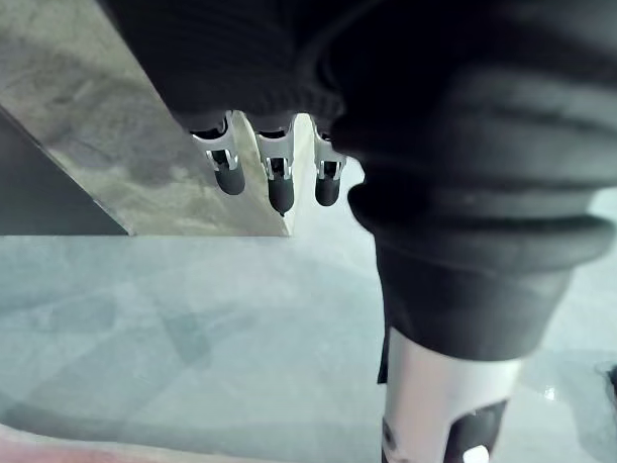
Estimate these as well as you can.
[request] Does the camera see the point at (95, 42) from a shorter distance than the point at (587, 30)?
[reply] nope
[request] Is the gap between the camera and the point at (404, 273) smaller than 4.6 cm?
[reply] nope
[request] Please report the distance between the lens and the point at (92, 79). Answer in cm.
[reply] 12.4 cm
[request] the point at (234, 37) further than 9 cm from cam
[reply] nope
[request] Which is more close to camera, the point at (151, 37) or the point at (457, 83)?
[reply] the point at (457, 83)
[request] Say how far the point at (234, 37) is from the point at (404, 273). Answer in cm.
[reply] 5.7 cm
